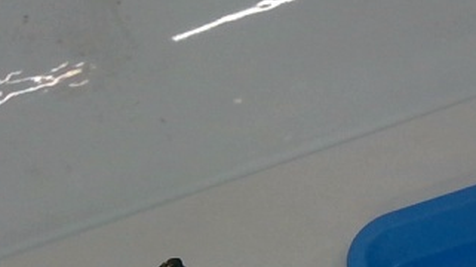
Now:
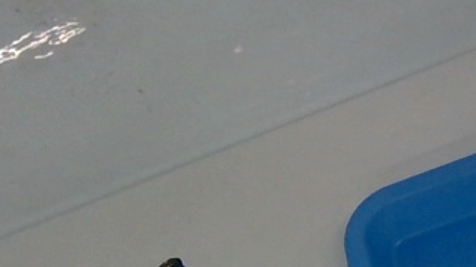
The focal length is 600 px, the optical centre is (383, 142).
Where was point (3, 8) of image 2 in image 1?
[46, 38]
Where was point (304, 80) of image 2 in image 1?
[314, 119]
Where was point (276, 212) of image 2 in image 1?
[282, 236]
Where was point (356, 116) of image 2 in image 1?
[360, 153]
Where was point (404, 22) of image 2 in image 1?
[408, 71]
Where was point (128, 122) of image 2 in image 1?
[148, 149]
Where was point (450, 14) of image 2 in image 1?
[450, 65]
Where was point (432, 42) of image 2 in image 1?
[432, 89]
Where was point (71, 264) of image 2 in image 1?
out of view
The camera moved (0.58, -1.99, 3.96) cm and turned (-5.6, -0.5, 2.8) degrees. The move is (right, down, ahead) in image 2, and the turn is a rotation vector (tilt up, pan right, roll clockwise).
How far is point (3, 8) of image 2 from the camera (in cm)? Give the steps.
In image 1: (46, 38)
Lens distortion: small
Without the rotation = (46, 38) rotated by (5.6, 0.5, -2.8) degrees = (40, -6)
Disparity in x = 40 - 3 = 37 px
Pixels from centre = 40 - 383 = -343 px
Depth = (focal length * move right - pixels from centre * move ahead) / disparity = (600 * 0.58 - (-343) * 3.96) / 37 = (348 - (-1358.28)) / 37 = 1706.28 / 37 = 46.1 cm
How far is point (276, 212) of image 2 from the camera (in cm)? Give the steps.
In image 1: (282, 236)
Lens distortion: small
Without the rotation = (282, 236) rotated by (5.6, 0.5, -2.8) degrees = (292, 181)
Disparity in y = 181 - 212 = -31 px
Pixels from centre = 181 - 142 = 39 px
Depth = (focal length * move down - pixels from centre * move ahead) / disparity = (600 * (-1.99) - 39 * 3.96) / (-31) = (-1194 - 154.44) / (-31) = -1348.44 / (-31) = 43.5 cm
